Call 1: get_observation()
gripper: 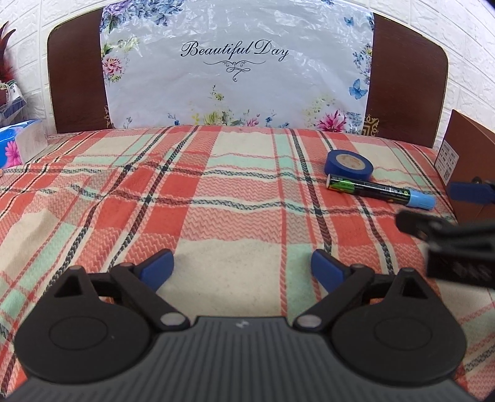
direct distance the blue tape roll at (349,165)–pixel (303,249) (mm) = 123
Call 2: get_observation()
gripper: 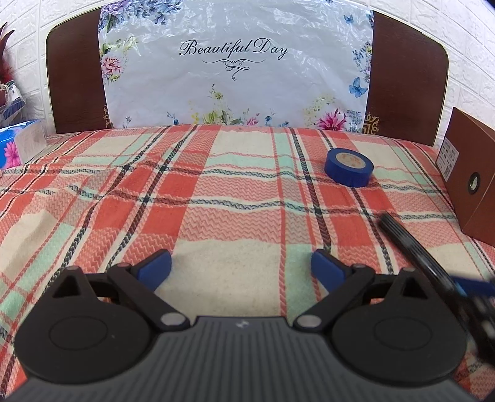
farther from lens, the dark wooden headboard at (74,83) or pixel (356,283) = dark wooden headboard at (74,83)
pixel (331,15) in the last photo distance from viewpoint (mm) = 254
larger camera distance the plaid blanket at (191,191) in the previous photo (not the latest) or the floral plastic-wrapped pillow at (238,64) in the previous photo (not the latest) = floral plastic-wrapped pillow
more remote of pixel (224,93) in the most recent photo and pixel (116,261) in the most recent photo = pixel (224,93) in the most recent photo
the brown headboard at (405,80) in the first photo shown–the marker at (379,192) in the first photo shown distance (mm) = 287
